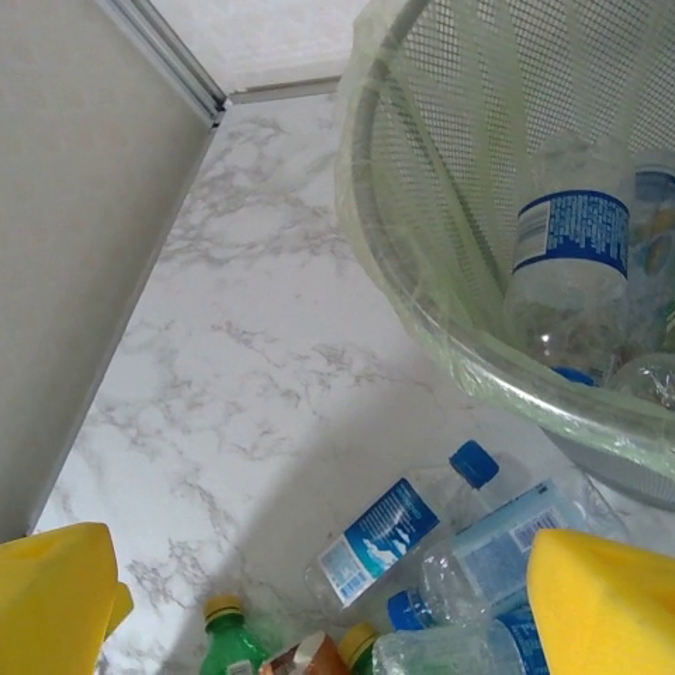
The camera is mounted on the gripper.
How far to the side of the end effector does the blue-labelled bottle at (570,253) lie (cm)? 12.2 centimetres right
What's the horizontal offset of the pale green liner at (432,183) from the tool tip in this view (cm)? 5.2 centimetres right
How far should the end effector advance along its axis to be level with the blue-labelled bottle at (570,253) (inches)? roughly 7.8 inches
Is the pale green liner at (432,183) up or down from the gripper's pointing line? up
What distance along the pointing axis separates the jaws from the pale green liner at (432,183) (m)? roughly 0.205 metres
